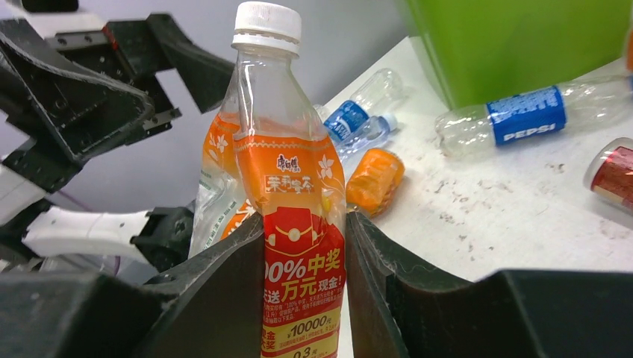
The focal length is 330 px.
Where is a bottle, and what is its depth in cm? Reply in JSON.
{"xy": [578, 104], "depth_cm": 36.9}
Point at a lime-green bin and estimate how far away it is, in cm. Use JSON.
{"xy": [501, 48], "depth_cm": 41.5}
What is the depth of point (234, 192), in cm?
14.5
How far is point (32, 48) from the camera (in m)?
0.208
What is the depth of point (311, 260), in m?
0.124
